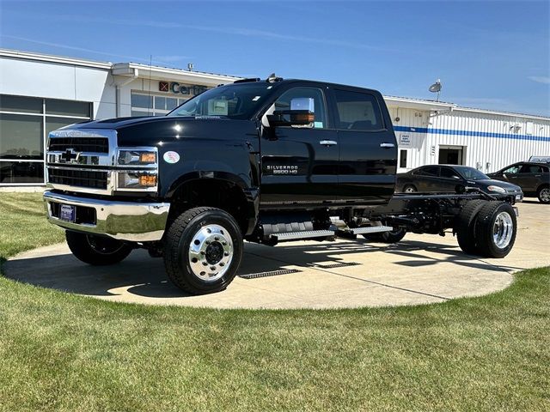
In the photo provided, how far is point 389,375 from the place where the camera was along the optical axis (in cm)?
390

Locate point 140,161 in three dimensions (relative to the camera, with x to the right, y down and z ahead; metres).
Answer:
(-1.25, -0.41, 5.61)

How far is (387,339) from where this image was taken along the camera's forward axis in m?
4.63

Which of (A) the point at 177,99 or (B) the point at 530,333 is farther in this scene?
(A) the point at 177,99

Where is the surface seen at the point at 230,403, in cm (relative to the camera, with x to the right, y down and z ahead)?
(-25, 112, 343)

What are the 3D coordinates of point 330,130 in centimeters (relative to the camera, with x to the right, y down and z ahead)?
(67, -90, 726)

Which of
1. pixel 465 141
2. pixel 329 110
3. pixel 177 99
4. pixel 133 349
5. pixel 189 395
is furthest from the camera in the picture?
pixel 465 141

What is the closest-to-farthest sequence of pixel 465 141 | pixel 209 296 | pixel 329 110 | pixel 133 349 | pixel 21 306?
pixel 133 349 → pixel 21 306 → pixel 209 296 → pixel 329 110 → pixel 465 141

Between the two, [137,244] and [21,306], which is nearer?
[21,306]

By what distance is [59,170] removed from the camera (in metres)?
6.43

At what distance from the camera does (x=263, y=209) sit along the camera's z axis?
677 cm

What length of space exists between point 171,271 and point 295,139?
211cm

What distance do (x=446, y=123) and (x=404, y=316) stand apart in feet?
98.5

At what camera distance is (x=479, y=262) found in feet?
28.8

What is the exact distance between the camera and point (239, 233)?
6.25 m

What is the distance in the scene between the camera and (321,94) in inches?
292

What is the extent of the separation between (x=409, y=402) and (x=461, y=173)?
56.6 ft

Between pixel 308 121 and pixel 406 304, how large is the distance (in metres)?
2.21

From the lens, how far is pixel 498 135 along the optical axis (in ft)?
119

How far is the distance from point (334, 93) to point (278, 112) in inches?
47.0

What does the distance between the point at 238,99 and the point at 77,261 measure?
3145 mm

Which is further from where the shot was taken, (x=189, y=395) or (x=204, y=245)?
(x=204, y=245)

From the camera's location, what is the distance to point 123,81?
70.2 feet
